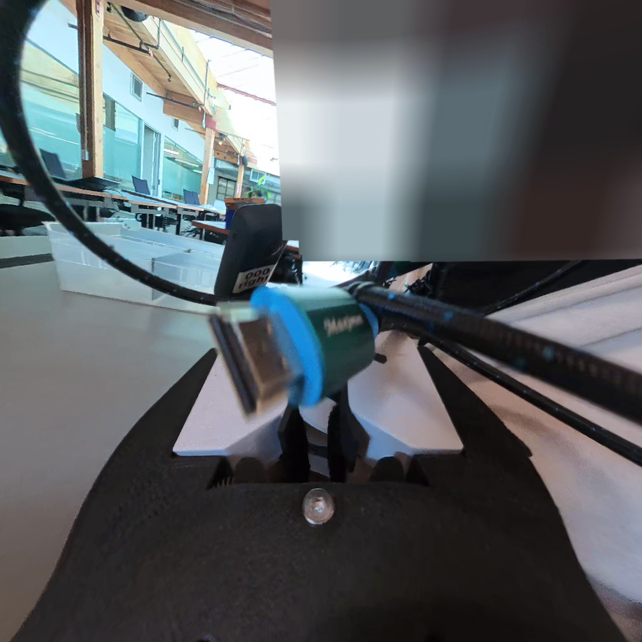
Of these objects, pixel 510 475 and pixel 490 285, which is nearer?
pixel 510 475

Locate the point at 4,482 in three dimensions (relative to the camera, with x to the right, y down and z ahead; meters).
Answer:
(-0.187, 0.095, 0.159)

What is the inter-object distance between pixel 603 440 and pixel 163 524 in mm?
171

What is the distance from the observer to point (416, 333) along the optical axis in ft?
0.234

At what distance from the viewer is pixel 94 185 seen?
91.78 inches

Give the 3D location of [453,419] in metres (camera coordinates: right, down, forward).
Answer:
(0.034, 0.025, 0.069)

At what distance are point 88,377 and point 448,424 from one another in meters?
0.321

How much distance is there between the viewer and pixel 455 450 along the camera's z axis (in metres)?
0.062

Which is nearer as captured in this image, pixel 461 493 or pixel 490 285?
pixel 461 493

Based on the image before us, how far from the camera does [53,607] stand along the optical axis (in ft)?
0.136

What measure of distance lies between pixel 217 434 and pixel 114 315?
0.427 m

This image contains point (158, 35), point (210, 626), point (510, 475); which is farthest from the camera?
point (158, 35)

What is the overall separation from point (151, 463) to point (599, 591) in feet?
0.756

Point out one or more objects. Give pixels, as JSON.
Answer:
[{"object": "potted plant", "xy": [256, 190]}]

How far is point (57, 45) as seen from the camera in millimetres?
4092

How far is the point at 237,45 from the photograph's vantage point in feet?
11.426

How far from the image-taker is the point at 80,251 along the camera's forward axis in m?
0.410

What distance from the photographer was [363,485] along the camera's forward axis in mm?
53
